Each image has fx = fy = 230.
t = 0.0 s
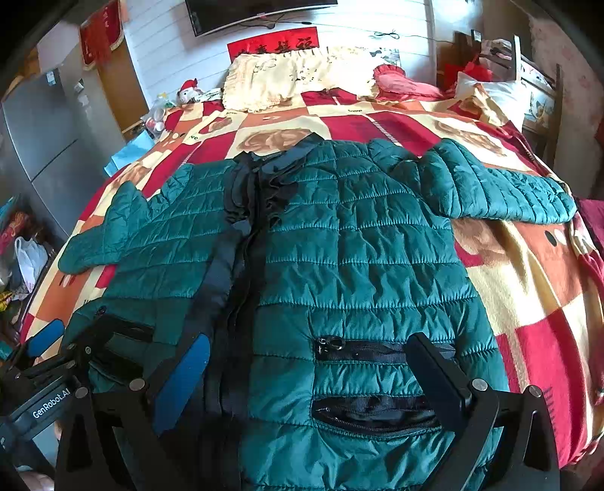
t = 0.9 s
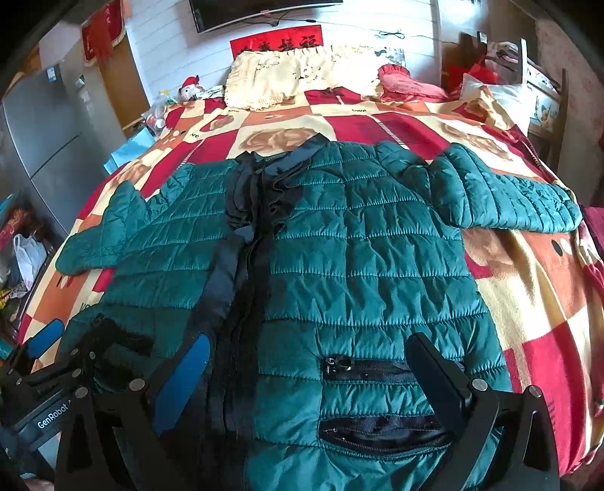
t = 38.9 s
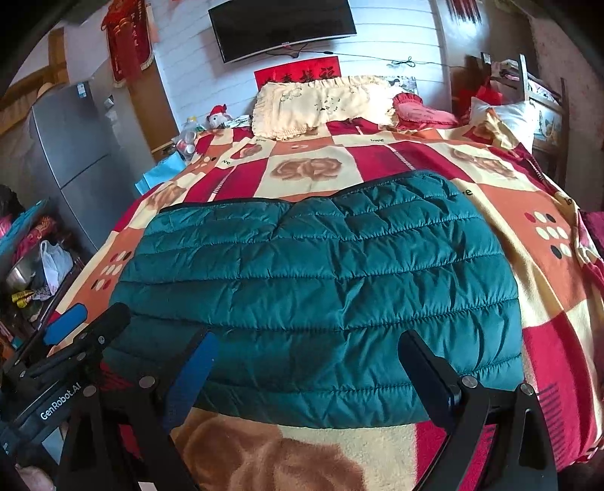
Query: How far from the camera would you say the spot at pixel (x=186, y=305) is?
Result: Approx. 0.182 m.
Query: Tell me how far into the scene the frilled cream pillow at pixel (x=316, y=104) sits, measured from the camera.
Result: Approx. 0.965 m.
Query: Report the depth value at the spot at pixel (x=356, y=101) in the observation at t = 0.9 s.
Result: Approx. 0.782 m.
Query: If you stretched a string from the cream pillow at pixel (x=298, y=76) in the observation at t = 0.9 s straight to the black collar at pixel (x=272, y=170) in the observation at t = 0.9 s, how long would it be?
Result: Approx. 0.888 m.
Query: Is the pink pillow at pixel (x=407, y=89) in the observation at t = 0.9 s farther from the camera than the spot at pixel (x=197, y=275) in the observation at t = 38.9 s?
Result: Yes.
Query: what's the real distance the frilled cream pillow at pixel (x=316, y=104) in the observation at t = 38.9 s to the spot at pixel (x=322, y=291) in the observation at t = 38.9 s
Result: Approx. 1.163 m.
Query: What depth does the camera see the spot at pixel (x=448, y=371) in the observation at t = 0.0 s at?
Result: Approx. 0.070 m.
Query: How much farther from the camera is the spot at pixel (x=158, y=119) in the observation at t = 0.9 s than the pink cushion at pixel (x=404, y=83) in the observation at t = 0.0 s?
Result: 0.147 m.
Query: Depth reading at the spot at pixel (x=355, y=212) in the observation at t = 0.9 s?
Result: Approx. 0.256 m.
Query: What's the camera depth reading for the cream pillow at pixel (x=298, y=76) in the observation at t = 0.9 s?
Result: Approx. 0.807 m.
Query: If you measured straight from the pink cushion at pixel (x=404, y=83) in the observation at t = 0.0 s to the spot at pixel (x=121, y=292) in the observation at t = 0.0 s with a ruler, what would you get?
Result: Approx. 1.198 m.
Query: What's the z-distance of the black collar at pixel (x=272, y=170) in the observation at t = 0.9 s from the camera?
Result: Approx. 0.326 m.
